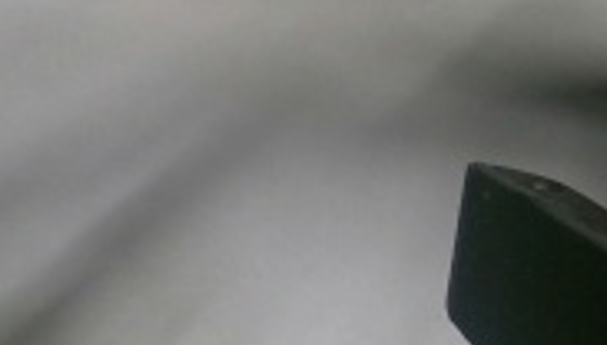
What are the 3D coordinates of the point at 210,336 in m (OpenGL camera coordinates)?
(-0.019, -0.034, -0.148)

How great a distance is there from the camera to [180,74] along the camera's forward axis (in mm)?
186

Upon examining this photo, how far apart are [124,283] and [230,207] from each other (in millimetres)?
35

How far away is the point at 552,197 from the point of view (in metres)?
0.10

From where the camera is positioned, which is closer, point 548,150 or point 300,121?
point 300,121

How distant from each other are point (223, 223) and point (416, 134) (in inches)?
2.90

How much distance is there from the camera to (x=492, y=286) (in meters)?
0.10

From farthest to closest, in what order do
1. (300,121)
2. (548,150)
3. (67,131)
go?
1. (548,150)
2. (300,121)
3. (67,131)

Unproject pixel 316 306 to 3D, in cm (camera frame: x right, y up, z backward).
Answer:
(0.2, -3.0, -16.5)

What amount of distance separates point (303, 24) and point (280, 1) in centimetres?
1.0

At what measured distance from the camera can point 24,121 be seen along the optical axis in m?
0.15

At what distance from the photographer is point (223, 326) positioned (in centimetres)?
15.1

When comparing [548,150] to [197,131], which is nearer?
[197,131]

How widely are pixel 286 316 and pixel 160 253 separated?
0.03 metres

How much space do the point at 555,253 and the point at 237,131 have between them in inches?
4.16

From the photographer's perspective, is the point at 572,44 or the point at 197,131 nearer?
the point at 197,131

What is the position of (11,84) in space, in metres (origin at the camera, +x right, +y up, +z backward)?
(-0.068, 0.021, -0.159)

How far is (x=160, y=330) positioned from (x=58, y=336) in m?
0.02

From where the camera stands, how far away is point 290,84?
20.3 centimetres

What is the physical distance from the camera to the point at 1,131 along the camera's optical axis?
150mm

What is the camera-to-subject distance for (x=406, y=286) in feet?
0.59

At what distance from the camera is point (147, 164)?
0.540ft

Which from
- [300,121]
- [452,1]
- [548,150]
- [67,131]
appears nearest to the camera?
[67,131]
